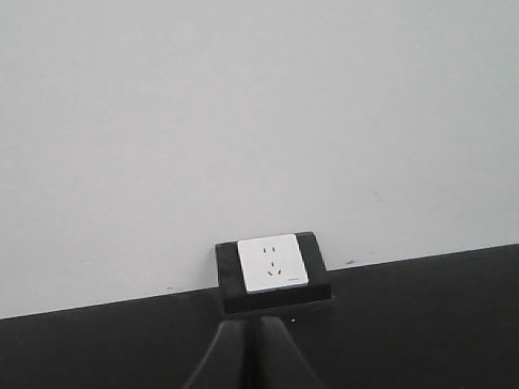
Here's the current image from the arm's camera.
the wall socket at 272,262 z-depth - 29 inches.
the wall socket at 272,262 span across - 3 inches.
